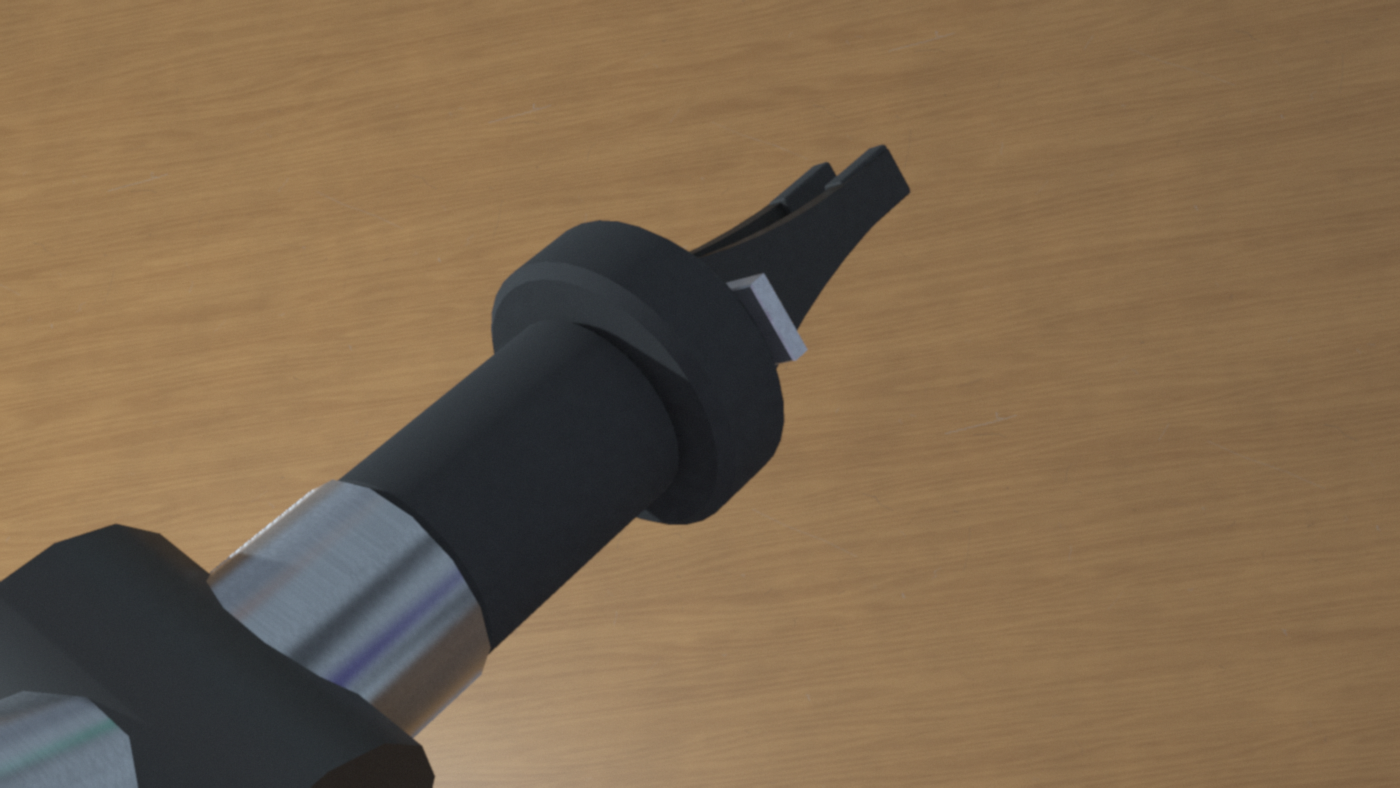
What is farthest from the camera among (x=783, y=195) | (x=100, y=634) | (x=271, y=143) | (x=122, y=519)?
(x=271, y=143)

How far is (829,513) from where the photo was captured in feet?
4.78

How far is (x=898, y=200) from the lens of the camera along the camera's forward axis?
0.59m

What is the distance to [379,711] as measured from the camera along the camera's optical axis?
1.460ft

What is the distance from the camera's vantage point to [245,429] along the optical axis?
1568 mm

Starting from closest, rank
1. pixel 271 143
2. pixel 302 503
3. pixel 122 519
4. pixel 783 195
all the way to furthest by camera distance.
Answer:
1. pixel 302 503
2. pixel 783 195
3. pixel 122 519
4. pixel 271 143

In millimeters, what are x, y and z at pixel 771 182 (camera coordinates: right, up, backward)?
(54, 159, -1564)

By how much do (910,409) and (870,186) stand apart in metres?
0.90

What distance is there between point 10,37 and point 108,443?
15.70 inches

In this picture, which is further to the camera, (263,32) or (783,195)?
(263,32)

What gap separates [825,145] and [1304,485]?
0.43 m

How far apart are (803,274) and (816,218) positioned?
0.68 inches

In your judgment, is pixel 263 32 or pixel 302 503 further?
pixel 263 32

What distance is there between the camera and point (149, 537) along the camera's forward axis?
1.516ft

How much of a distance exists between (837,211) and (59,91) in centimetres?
130.0

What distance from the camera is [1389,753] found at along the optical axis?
1.32 metres

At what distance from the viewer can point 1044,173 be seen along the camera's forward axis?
5.001 ft

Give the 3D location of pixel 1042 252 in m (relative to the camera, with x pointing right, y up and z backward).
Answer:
(0.247, 0.102, -1.501)

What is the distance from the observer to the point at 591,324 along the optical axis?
1.696 feet

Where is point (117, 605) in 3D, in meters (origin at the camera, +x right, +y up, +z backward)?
(-0.121, -0.044, -0.432)

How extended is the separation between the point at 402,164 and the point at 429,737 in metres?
0.46

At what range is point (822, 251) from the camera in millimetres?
564

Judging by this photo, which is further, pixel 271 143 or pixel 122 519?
pixel 271 143
